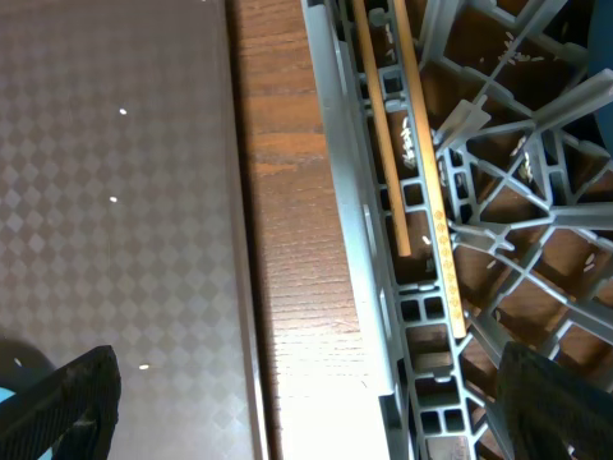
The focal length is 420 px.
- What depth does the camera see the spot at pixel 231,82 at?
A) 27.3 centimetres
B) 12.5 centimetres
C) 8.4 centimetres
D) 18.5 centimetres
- A
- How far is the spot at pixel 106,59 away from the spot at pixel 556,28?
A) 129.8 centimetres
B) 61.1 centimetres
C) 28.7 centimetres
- C
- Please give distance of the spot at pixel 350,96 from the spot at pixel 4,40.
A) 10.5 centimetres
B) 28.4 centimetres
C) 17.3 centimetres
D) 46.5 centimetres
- B
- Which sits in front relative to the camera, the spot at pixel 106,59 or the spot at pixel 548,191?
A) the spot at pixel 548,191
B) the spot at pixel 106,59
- A
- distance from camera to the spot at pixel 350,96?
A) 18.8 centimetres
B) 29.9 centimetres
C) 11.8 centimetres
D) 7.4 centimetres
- A
